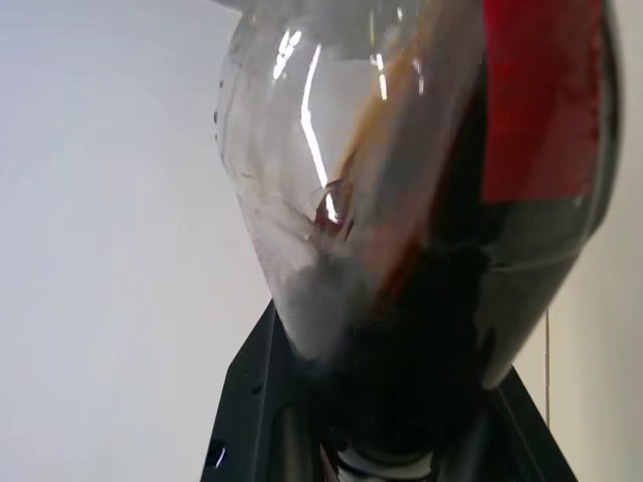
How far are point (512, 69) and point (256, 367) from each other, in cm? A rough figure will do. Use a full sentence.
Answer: Measured in 3D, the distance from point (512, 69) to point (256, 367) is 10 centimetres.
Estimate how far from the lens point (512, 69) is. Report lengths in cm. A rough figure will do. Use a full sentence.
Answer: The camera is separated from point (512, 69) by 10 centimetres.
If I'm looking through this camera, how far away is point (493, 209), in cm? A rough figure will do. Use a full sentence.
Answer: The camera sees point (493, 209) at a depth of 11 centimetres.
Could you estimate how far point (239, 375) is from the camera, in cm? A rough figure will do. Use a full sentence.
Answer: From where the picture was taken, point (239, 375) is about 7 centimetres away.
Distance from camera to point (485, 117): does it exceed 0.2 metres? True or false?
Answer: False.
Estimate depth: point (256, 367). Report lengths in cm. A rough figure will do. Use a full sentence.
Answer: Looking through the camera, point (256, 367) is about 7 centimetres away.
